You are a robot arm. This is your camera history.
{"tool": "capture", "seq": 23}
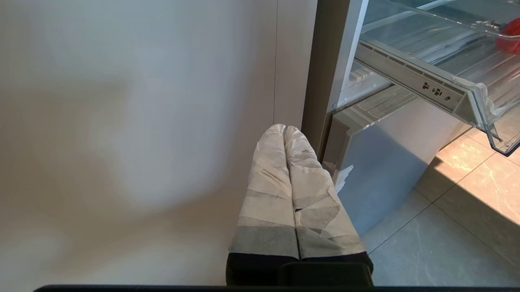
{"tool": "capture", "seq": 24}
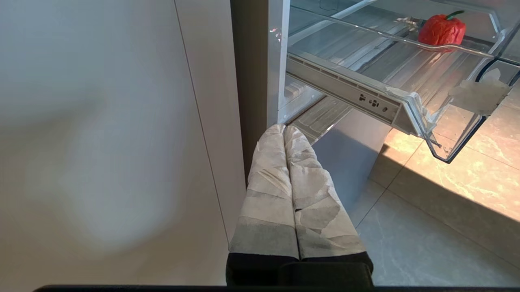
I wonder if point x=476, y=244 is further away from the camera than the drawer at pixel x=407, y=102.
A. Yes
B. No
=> A. Yes
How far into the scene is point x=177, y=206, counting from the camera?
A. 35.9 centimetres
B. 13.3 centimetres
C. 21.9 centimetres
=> A. 35.9 centimetres
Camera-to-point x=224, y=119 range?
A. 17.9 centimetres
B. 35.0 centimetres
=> B. 35.0 centimetres
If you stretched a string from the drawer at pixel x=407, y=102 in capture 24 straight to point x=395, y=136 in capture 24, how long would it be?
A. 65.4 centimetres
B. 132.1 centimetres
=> B. 132.1 centimetres
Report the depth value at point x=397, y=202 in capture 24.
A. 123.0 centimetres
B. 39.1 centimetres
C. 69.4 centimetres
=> A. 123.0 centimetres
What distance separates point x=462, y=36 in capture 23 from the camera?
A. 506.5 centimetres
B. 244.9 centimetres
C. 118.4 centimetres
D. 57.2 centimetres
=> D. 57.2 centimetres
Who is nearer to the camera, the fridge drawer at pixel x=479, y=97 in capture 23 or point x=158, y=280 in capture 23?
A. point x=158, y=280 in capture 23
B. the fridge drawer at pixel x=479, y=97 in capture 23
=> B. the fridge drawer at pixel x=479, y=97 in capture 23
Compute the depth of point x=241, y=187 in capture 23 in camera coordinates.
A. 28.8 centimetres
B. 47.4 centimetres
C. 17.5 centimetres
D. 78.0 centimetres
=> B. 47.4 centimetres
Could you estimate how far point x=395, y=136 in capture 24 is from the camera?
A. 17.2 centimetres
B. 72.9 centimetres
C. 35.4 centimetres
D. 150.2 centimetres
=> D. 150.2 centimetres
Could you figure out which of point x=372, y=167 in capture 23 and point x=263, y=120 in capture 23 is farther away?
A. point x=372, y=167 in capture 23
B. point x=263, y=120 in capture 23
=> A. point x=372, y=167 in capture 23
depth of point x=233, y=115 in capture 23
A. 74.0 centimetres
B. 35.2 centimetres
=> B. 35.2 centimetres
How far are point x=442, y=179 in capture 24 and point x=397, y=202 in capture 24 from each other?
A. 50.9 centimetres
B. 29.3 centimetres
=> B. 29.3 centimetres
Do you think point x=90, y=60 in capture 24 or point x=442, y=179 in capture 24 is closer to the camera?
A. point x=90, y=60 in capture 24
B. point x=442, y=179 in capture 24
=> A. point x=90, y=60 in capture 24
